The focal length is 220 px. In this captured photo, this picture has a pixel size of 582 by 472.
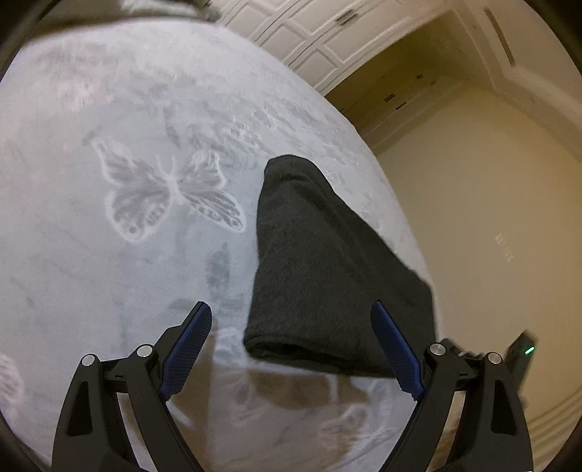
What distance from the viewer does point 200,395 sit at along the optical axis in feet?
0.316

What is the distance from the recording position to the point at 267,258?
169 mm

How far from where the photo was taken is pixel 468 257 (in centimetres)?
136.4

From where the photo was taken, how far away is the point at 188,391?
0.093 metres

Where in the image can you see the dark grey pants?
[327, 268]

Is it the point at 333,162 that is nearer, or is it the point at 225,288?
the point at 225,288

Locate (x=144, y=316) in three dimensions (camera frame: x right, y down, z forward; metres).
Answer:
(-0.080, 0.039, 0.098)

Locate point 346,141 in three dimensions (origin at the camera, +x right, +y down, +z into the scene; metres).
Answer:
(0.207, -0.401, 0.793)

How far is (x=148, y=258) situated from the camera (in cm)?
11.6

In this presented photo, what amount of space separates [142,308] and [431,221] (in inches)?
86.31

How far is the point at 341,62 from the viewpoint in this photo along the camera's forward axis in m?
1.555

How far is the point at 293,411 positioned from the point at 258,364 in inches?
1.83

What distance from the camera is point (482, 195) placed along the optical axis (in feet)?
4.606

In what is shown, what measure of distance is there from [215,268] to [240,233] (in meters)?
0.043

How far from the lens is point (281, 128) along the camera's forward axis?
383mm

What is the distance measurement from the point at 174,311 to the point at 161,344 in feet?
0.142

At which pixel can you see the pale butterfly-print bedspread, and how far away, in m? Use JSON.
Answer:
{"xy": [108, 254], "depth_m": 0.097}

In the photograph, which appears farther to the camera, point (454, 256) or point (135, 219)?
point (454, 256)

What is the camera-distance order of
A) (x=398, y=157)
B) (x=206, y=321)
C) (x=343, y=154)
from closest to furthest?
1. (x=206, y=321)
2. (x=343, y=154)
3. (x=398, y=157)
